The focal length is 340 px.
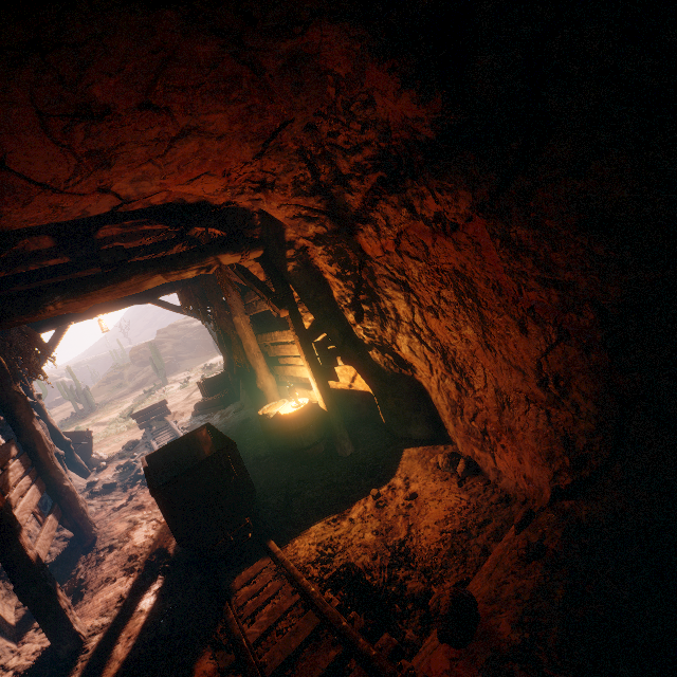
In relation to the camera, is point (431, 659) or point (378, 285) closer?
point (431, 659)

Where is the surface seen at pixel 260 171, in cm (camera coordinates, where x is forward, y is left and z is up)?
(367, 84, 181)

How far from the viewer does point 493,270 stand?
3025mm

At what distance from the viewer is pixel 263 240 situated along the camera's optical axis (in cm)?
504

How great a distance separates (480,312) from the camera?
333 cm

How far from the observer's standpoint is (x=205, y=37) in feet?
6.67

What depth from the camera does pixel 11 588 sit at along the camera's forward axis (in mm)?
5230

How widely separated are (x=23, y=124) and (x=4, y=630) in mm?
6144

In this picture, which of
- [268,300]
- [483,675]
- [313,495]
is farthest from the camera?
[268,300]

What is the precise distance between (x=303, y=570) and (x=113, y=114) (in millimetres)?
4501

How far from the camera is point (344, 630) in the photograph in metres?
2.79

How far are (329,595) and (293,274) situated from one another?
4067 mm

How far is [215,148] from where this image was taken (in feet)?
10.2

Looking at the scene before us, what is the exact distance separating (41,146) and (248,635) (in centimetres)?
444

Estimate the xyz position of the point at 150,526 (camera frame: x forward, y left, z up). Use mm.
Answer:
(5723, 3174, -3174)

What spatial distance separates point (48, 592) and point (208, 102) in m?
5.38

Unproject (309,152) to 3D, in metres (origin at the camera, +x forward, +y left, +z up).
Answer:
(3.61, 0.31, 1.98)

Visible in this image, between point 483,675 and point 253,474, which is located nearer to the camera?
point 483,675

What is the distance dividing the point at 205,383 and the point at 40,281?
7487 mm

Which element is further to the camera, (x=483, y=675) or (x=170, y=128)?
(x=170, y=128)

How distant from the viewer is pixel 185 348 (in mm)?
37812

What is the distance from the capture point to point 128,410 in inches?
808

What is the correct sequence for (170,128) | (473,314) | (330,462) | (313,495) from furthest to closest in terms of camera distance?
1. (330,462)
2. (313,495)
3. (473,314)
4. (170,128)
